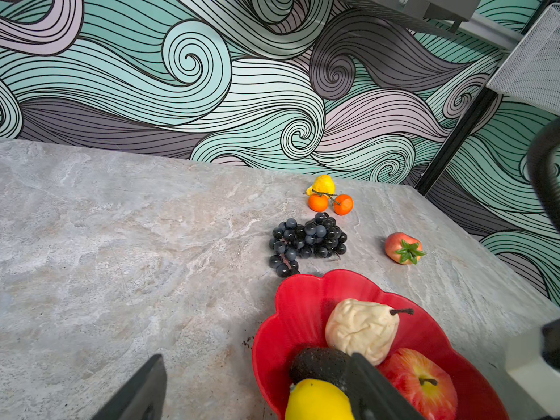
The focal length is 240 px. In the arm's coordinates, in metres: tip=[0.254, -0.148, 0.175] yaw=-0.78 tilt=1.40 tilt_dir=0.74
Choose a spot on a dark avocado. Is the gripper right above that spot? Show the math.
Dark avocado: at (322, 364)
Where the gripper would land: below the image
Error right in the image: about 0.099 m
Error up in the image: about 0.065 m
Image right, in the arm's axes = (cos(yaw), sin(yaw)) = (cos(-0.78), sin(-0.78)) = (0.711, -0.703)
Image up, in the arm's axes = (-sin(yaw), cos(yaw)) = (0.703, 0.711)
Move = error right * image right + error up * image up = 0.099 * (0.711, -0.703) + 0.065 * (0.703, 0.711) = (0.116, -0.023) m
Goal = tip + move = (0.254, -0.148) + (0.116, -0.023) = (0.370, -0.171) m
Distance to move = sqrt(0.116^2 + (-0.023)^2) = 0.118 m
Lined up (within 0.02 m)? 0.118 >= 0.02, so no
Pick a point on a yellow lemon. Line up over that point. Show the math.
Yellow lemon: at (317, 414)
Where the gripper would land: below the image
Error right in the image: about 0.069 m
Error up in the image: about 0.017 m
Image right, in the arm's axes = (cos(yaw), sin(yaw)) = (cos(-0.78), sin(-0.78)) = (0.711, -0.703)
Image up, in the arm's axes = (-sin(yaw), cos(yaw)) = (0.703, 0.711)
Move = error right * image right + error up * image up = 0.069 * (0.711, -0.703) + 0.017 * (0.703, 0.711) = (0.061, -0.036) m
Goal = tip + move = (0.254, -0.148) + (0.061, -0.036) = (0.315, -0.184) m
Distance to move = sqrt(0.061^2 + (-0.036)^2) = 0.071 m
Already lined up (within 0.02 m)? 0.071 >= 0.02, so no
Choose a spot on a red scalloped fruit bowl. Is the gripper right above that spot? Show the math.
Red scalloped fruit bowl: at (308, 296)
Where the gripper would land: below the image
Error right in the image: about 0.103 m
Error up in the image: about 0.149 m
Image right, in the arm's axes = (cos(yaw), sin(yaw)) = (cos(-0.78), sin(-0.78)) = (0.711, -0.703)
Image up, in the arm's axes = (-sin(yaw), cos(yaw)) = (0.703, 0.711)
Move = error right * image right + error up * image up = 0.103 * (0.711, -0.703) + 0.149 * (0.703, 0.711) = (0.178, 0.034) m
Goal = tip + move = (0.254, -0.148) + (0.178, 0.034) = (0.432, -0.114) m
Distance to move = sqrt(0.178^2 + 0.034^2) = 0.181 m
Lined up (within 0.02 m)? 0.181 >= 0.02, so no
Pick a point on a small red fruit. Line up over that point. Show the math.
Small red fruit: at (421, 381)
Where the gripper would land: below the image
Error right in the image: about 0.184 m
Error up in the image: about 0.050 m
Image right, in the arm's axes = (cos(yaw), sin(yaw)) = (cos(-0.78), sin(-0.78)) = (0.711, -0.703)
Image up, in the arm's axes = (-sin(yaw), cos(yaw)) = (0.703, 0.711)
Move = error right * image right + error up * image up = 0.184 * (0.711, -0.703) + 0.050 * (0.703, 0.711) = (0.166, -0.094) m
Goal = tip + move = (0.254, -0.148) + (0.166, -0.094) = (0.420, -0.242) m
Distance to move = sqrt(0.166^2 + (-0.094)^2) = 0.191 m
Already lined up (within 0.02 m)? 0.191 >= 0.02, so no
